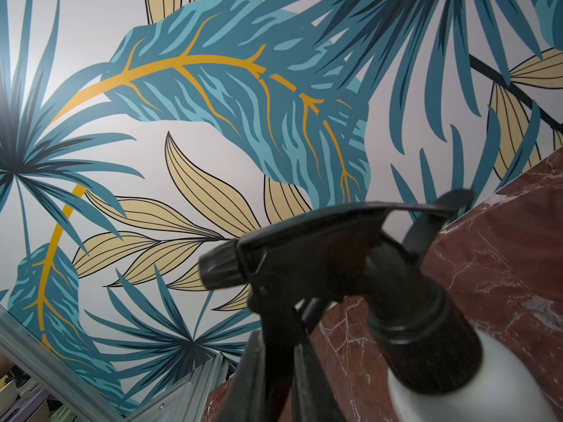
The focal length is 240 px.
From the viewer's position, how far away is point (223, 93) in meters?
0.336

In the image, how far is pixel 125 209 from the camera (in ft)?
1.273

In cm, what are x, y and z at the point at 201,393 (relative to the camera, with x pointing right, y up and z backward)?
(-13.6, -29.0, -40.4)

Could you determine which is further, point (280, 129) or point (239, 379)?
point (280, 129)

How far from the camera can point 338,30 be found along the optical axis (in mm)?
314

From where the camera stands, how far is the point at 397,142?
0.353 metres

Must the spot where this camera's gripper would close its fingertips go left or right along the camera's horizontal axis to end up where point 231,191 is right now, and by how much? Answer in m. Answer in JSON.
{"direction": "left", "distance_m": 0.080}

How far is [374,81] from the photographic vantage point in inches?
13.02

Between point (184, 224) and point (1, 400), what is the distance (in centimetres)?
49.1

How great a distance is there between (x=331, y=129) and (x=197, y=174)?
214mm

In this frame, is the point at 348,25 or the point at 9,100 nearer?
the point at 348,25

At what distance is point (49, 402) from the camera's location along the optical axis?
486 millimetres

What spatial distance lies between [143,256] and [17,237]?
8.84 inches

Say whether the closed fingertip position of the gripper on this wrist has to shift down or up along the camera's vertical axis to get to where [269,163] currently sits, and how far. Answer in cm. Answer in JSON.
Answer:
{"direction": "up", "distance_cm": 11.7}

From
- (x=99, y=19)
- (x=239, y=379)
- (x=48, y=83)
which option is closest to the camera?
(x=239, y=379)

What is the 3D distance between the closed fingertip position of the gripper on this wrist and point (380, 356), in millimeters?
201

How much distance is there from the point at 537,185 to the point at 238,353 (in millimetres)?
508

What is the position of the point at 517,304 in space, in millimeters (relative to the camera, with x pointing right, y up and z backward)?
(195, -72, -200)

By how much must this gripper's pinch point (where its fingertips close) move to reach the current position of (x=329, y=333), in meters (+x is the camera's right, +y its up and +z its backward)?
(0.064, -0.101, -0.219)

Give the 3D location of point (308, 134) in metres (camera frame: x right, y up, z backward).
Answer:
(0.040, 0.106, -0.350)

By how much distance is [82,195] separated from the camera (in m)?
0.383

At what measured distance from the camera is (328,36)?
316 millimetres

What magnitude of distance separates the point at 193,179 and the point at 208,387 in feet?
1.079

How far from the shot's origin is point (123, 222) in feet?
1.295

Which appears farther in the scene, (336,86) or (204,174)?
(204,174)

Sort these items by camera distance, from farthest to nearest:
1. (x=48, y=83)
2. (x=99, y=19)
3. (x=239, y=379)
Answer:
(x=48, y=83) > (x=99, y=19) > (x=239, y=379)
